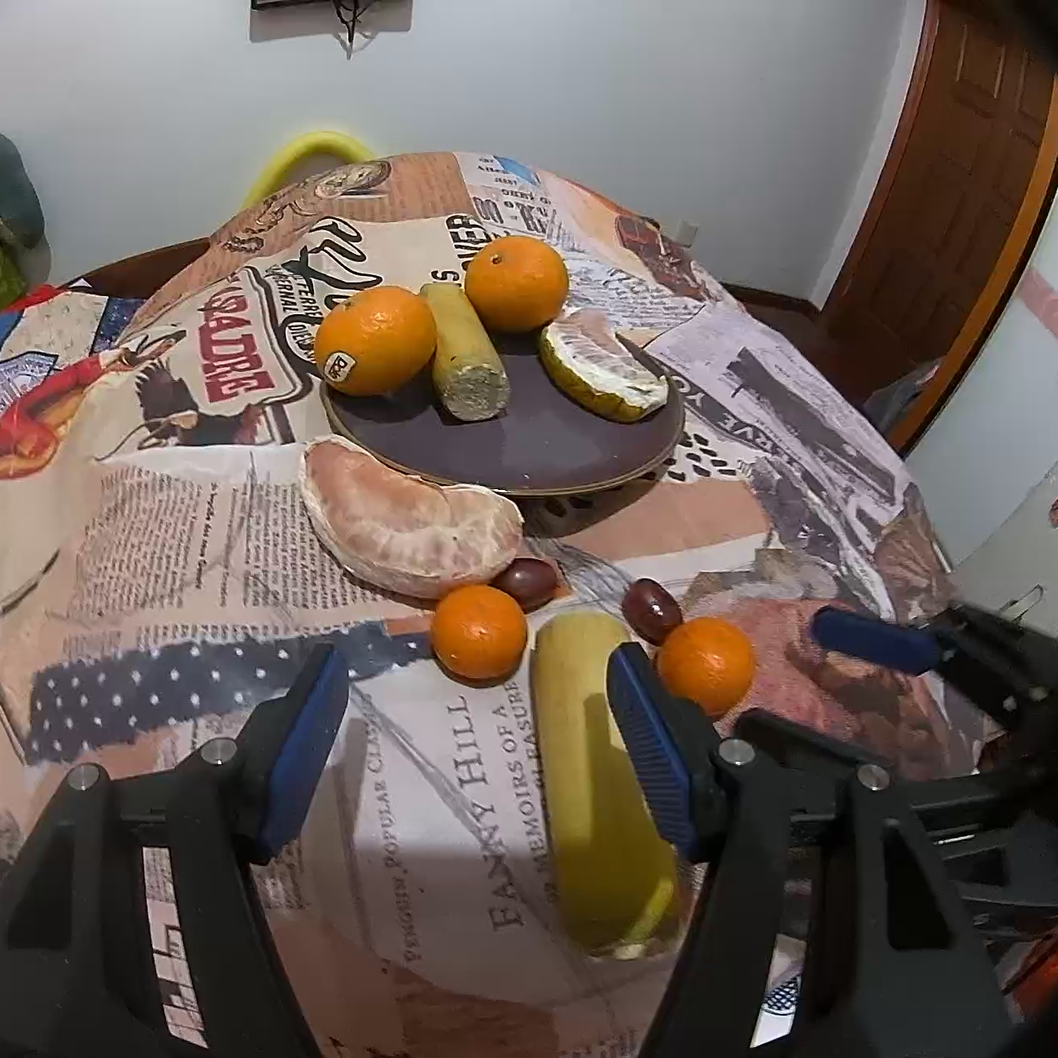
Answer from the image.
1. If the banana at pixel [601, 782] and the pomelo wedge at pixel [410, 530] were packed in a box in reverse order from how the photo shows them, which side would the banana at pixel [601, 782] be on, right or left?
Left.
2. Scanning the image from left to right, is the pomelo wedge at pixel [410, 530] passed before the banana at pixel [601, 782]?
Yes.
3. Treated as a south-up map, would the pomelo wedge at pixel [410, 530] lie to the south of the banana at pixel [601, 782]?
Yes.
